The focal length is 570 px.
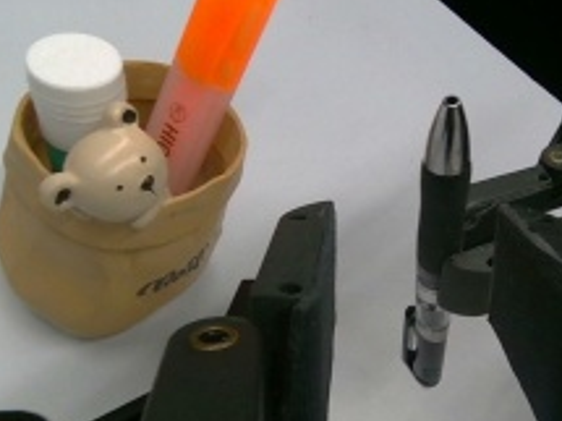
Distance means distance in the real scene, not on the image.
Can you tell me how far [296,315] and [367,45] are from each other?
0.382 metres

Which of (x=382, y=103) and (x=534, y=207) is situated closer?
(x=534, y=207)

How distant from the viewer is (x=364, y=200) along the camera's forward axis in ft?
1.080

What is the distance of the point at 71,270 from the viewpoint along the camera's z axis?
0.671 ft

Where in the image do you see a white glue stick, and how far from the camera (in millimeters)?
(74,77), 172 millimeters

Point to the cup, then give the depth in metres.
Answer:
(84, 257), 0.198 metres

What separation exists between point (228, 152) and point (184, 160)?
0.059 feet

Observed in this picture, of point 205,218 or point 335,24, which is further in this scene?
point 335,24

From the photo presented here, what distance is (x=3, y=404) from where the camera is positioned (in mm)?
214

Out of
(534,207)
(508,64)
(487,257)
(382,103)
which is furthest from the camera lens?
(508,64)

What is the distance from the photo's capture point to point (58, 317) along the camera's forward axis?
0.222 metres

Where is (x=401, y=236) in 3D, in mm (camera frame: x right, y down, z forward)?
(69, 15, 320)

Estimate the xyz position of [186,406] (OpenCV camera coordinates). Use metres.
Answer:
(-0.010, 0.022, 0.064)

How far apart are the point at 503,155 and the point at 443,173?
11.68 inches

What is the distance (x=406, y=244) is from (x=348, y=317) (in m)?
0.065

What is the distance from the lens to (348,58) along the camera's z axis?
0.413 m

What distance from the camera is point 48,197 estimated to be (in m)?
0.162

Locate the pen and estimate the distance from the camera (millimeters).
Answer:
[443,213], 138 millimeters

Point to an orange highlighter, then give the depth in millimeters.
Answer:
[215,50], 204 millimeters

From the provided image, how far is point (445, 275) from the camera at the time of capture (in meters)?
0.145

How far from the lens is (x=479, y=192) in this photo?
0.536 feet
